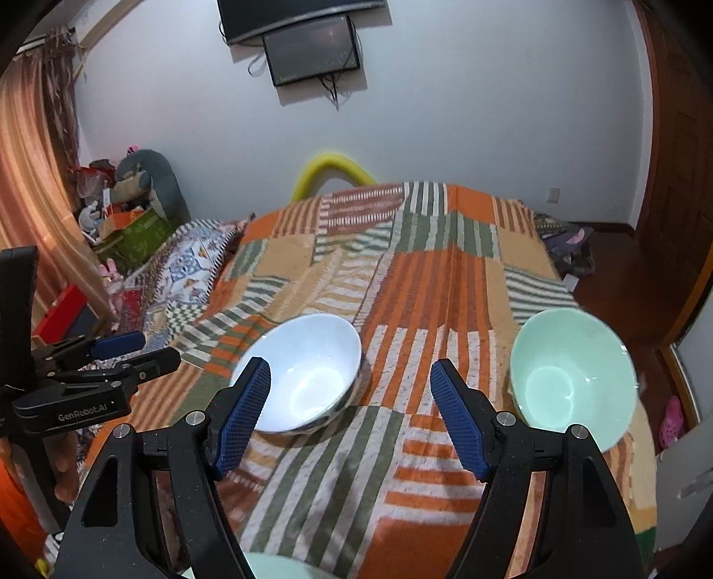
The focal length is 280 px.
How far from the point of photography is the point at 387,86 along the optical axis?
969mm

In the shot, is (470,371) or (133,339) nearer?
(133,339)

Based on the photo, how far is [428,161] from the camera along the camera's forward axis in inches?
47.26

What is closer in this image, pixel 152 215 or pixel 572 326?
pixel 572 326

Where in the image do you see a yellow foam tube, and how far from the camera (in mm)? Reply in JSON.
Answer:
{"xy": [332, 163], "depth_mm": 1222}

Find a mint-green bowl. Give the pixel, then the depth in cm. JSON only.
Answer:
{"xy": [572, 376], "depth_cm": 20.2}

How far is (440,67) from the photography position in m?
0.87

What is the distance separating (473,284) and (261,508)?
37.2cm

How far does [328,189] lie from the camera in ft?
4.38

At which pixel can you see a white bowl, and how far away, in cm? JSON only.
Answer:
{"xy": [303, 372], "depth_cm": 30.3}

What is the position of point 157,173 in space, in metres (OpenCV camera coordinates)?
(-1.062, -0.682, 1.143)

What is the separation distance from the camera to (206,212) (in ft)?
4.75

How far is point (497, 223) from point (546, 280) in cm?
16.6

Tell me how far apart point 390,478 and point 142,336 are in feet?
0.83

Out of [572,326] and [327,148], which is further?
[327,148]

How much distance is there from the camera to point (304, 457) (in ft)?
0.70

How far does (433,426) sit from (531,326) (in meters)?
0.13

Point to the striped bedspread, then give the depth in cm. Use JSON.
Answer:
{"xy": [414, 294], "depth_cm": 36.3}

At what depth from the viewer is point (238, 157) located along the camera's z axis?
1230 millimetres

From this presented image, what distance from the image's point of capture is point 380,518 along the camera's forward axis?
6.47 inches

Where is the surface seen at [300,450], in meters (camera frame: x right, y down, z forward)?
(-0.044, 0.142, 0.222)
